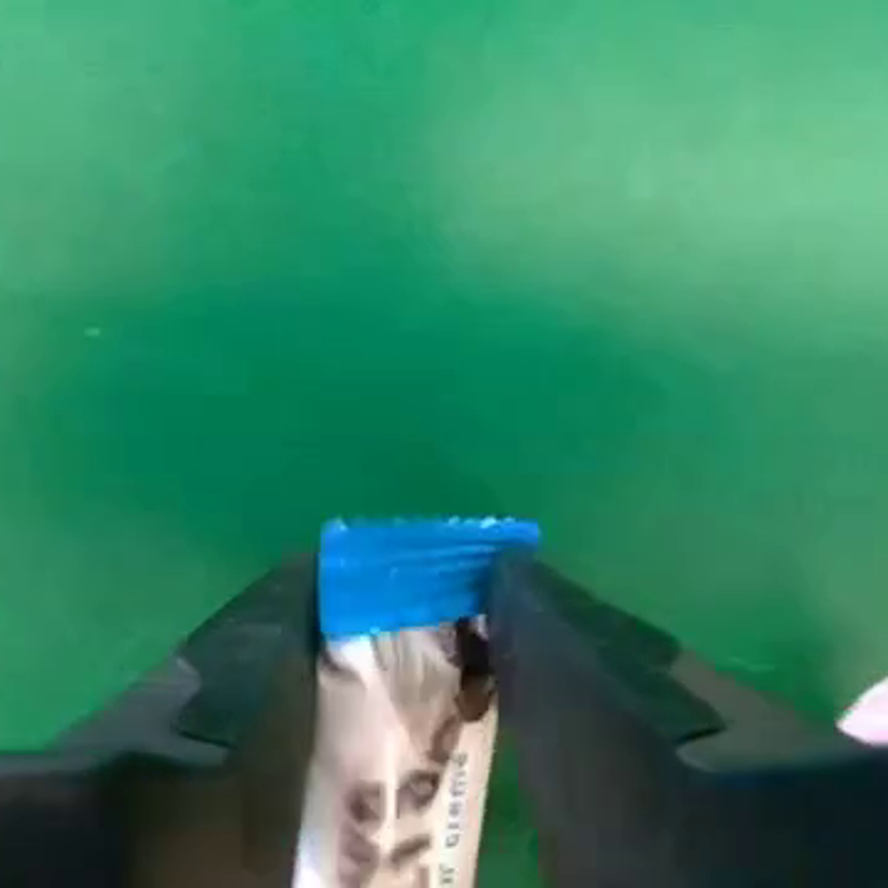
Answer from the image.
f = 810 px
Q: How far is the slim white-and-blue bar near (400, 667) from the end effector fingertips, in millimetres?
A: 19 millimetres
